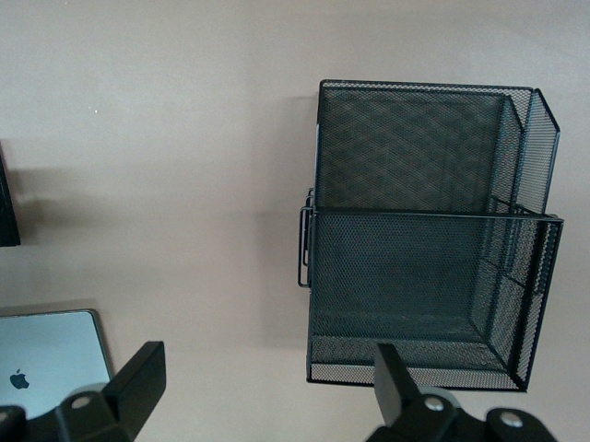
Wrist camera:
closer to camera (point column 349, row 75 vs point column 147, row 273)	point column 349, row 75
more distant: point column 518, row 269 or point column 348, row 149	point column 348, row 149
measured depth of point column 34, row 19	0.463 m
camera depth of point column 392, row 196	0.499 m
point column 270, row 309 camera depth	0.547 m
